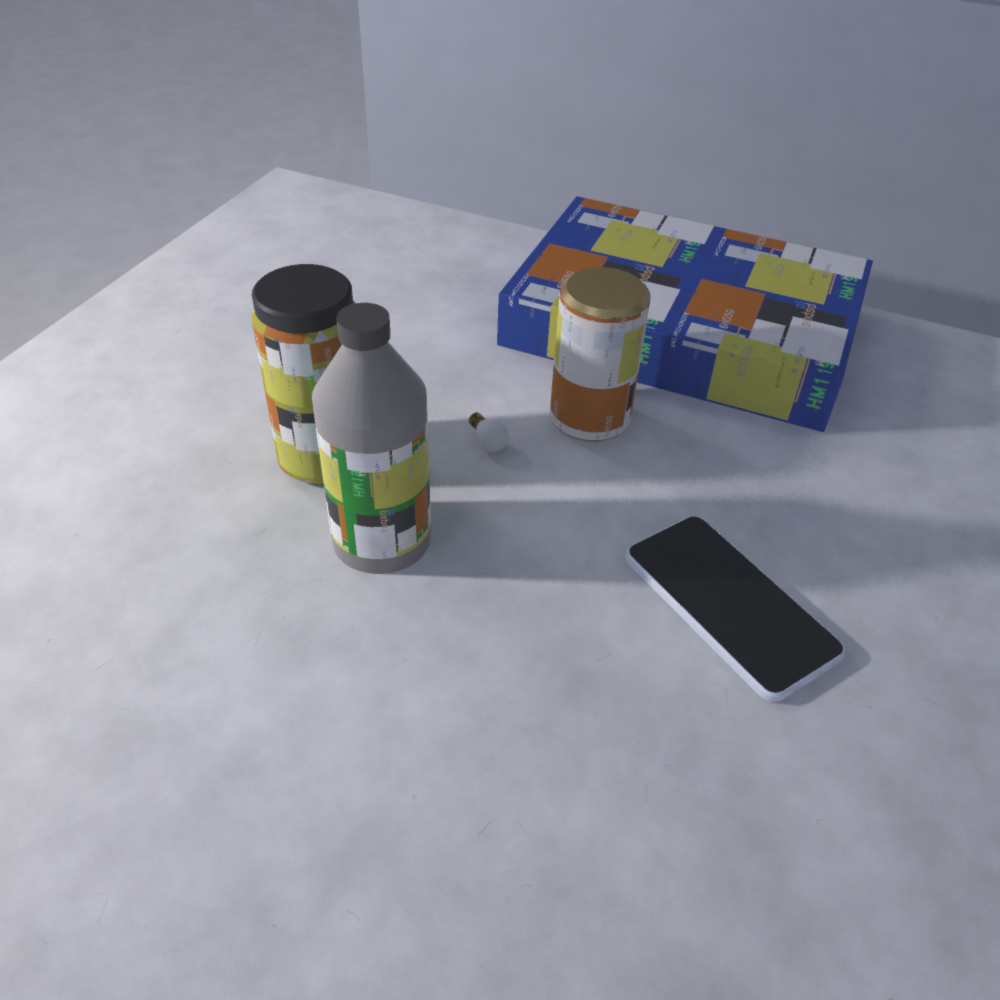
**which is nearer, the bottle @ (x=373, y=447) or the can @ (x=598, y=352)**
The bottle

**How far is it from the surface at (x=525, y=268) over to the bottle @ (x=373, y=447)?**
335 mm

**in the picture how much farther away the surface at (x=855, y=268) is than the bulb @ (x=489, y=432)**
130 mm

